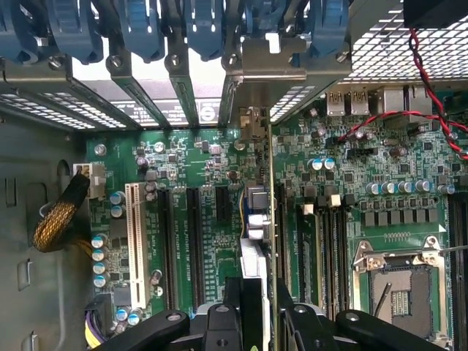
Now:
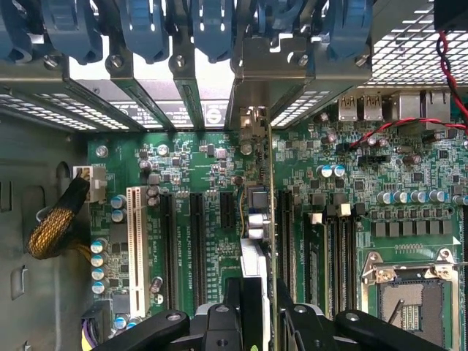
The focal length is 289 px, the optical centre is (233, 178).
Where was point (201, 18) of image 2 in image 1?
[193, 20]
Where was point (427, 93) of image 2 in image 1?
[410, 88]
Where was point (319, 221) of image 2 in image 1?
[311, 212]
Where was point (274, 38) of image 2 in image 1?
[261, 37]
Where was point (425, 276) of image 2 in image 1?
[414, 262]
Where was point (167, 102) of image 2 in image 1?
[163, 101]
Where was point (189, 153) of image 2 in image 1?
[184, 149]
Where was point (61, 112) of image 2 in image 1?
[62, 111]
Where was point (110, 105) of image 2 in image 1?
[109, 104]
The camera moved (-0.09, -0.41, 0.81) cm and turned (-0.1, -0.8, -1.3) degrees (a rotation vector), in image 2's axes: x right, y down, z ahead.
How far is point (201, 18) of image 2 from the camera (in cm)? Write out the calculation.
In image 1: (193, 20)
Lens distortion: small
With the camera's turn undone = (193, 20) rotated by (0.1, 0.8, 1.3) degrees = (201, 19)
Parallax in y = 19 - 18 = 1 px, too small to triangulate
Depth by eye ≈ 8.1 cm
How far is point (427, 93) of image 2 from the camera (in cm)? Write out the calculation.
In image 1: (410, 88)
Lens distortion: small
With the camera's turn undone = (410, 88) rotated by (0.1, 0.8, 1.3) degrees = (418, 91)
Parallax in x = 418 - 427 = -9 px, too small to triangulate
Depth by eye ≈ 18.1 cm
